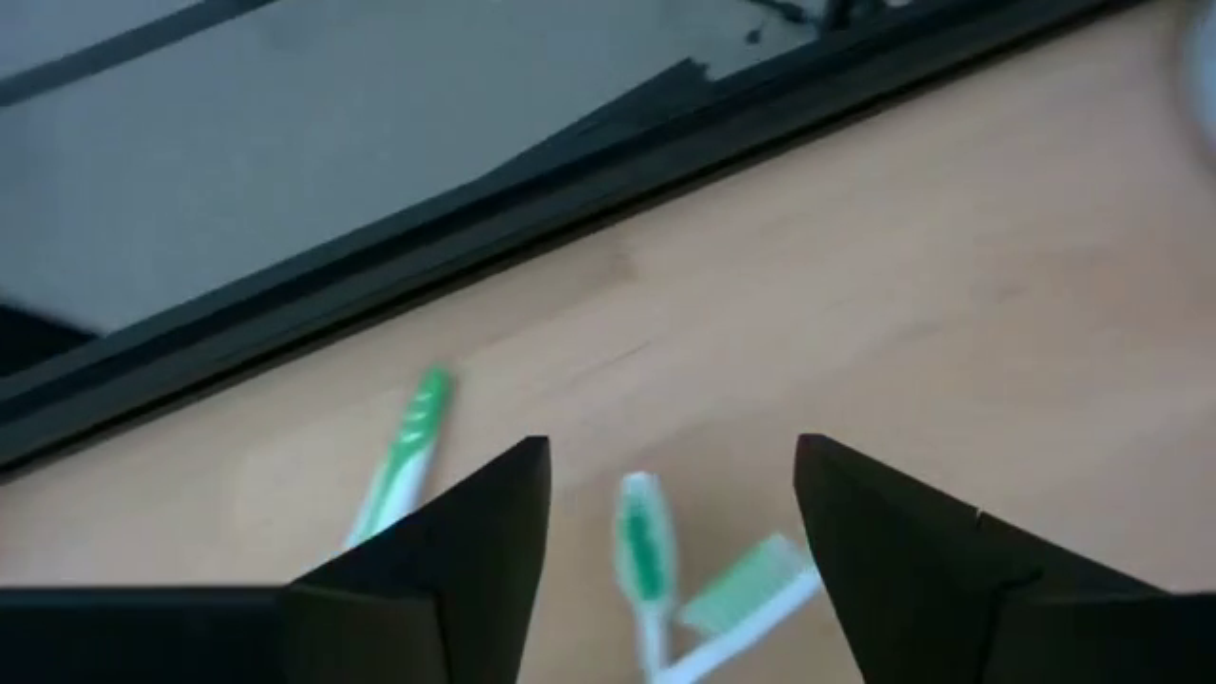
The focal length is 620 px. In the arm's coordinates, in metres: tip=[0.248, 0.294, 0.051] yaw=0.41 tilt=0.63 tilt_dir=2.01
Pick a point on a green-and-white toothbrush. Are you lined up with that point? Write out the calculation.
Green-and-white toothbrush: pixel (643, 519)
Going straight down, the gripper lands at: (657, 479)
Error right in the image ≈ -0.004 m
Error up in the image ≈ -0.011 m
Image right, in the arm's axes = (cos(yaw), sin(yaw)) = (cos(0.41), sin(0.41)) = (0.917, 0.399)
Image up, in the arm's axes = (-sin(yaw), cos(yaw)) = (-0.399, 0.917)
Move = error right * image right + error up * image up = -0.004 * (0.917, 0.399) + (-0.011) * (-0.399, 0.917) = (0.001, -0.012) m
New position = tip + move = (0.248, 0.294) + (0.001, -0.012) = (0.249, 0.282) m
Length of the move = sqrt(0.001^2 + (-0.012)^2) = 0.012 m
Lined up (within 0.02 m)? 0.012 < 0.02, so yes
